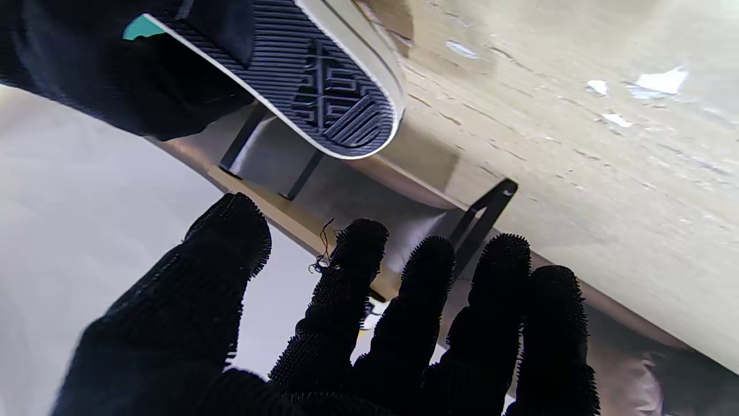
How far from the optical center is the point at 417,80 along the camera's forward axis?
247mm

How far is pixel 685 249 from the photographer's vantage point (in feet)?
0.721

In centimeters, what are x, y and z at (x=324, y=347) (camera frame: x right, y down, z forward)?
(-1.3, 4.3, 10.9)

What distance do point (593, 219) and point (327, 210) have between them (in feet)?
1.437

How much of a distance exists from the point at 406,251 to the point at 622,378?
36.4cm

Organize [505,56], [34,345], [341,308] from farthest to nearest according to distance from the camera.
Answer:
[34,345] > [505,56] > [341,308]

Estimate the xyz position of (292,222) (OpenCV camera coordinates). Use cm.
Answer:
(-7.5, 0.1, 34.2)

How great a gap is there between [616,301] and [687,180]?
0.372 m

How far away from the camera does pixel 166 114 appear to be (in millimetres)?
184

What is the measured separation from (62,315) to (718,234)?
958mm

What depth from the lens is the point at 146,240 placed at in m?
0.651

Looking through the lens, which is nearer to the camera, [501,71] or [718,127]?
[718,127]

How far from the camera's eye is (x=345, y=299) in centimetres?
11.8

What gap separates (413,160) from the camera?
473mm

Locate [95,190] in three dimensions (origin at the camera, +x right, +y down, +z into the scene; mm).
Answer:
(-566, -64, 666)

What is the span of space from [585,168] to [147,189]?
0.754 m

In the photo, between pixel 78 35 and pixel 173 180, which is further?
pixel 173 180

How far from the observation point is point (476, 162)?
1.071ft

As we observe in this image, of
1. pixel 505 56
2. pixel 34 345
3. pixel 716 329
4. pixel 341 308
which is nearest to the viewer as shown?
pixel 341 308

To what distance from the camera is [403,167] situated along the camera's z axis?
22.00 inches

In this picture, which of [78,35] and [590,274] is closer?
[78,35]

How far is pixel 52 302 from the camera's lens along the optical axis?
64.1cm

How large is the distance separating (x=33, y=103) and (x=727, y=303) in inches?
45.82
